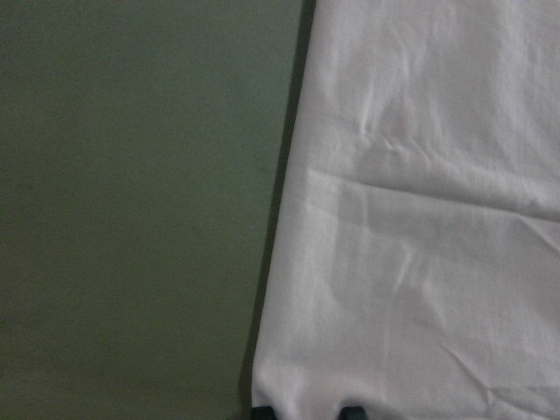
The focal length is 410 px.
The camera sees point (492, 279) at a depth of 18 cm.
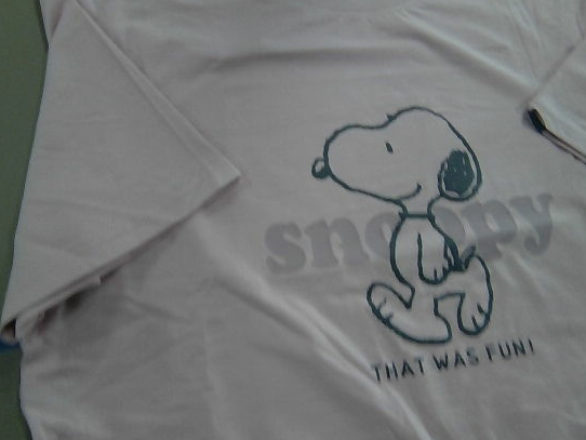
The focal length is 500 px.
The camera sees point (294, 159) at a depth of 35 cm.
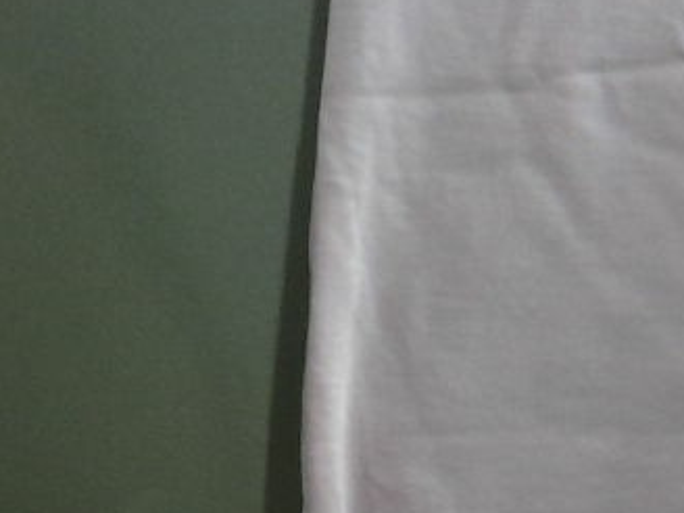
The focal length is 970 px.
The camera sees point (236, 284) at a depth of 17 cm.
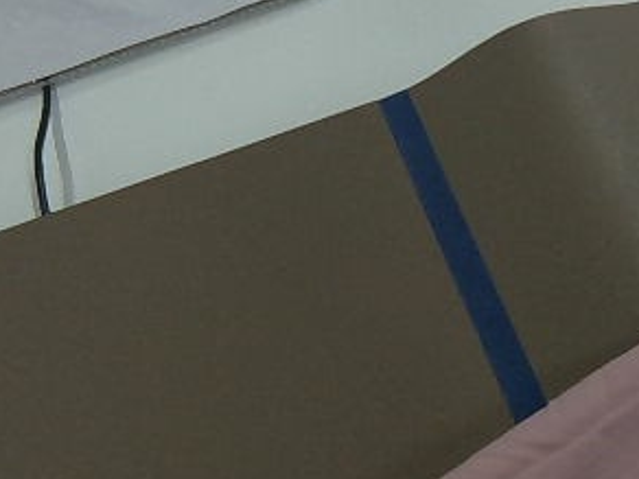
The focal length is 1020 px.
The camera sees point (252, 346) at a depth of 30 cm.
